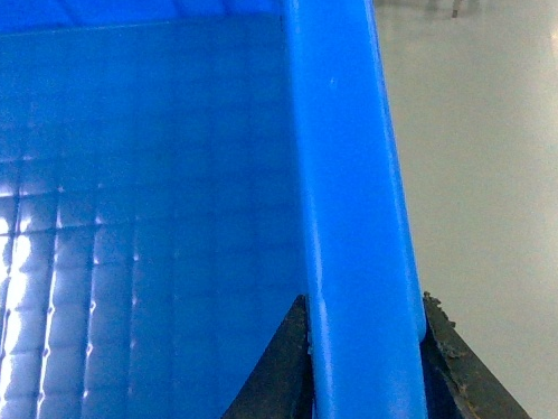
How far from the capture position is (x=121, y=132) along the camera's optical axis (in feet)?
0.846

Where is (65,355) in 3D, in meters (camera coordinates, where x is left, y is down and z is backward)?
(0.104, 0.071, -0.228)

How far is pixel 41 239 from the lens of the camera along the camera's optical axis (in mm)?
248

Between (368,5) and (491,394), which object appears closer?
(491,394)

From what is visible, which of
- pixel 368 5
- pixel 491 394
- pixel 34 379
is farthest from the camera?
pixel 34 379

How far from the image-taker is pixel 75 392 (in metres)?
0.221

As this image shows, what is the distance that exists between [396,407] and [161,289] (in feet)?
0.594

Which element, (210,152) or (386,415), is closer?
(386,415)

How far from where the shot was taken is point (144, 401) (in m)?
0.215

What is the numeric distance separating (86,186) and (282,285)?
120 millimetres

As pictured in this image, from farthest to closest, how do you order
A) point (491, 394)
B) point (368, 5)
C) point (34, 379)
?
1. point (34, 379)
2. point (368, 5)
3. point (491, 394)

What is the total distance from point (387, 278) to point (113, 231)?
20.2 cm

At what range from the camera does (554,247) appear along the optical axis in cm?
122.2

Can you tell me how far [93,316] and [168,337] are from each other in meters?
0.041

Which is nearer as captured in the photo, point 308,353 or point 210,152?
point 308,353

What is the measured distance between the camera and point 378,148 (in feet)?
0.247

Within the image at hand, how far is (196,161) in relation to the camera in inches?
9.83

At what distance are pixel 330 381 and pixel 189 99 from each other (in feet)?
0.718

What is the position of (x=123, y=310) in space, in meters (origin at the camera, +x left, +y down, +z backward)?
(0.077, 0.051, -0.230)

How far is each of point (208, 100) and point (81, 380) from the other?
158 millimetres

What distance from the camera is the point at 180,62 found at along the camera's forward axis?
0.867ft

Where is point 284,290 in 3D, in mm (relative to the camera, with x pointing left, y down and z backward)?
(-3, 42, -231)

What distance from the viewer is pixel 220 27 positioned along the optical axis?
0.875 feet
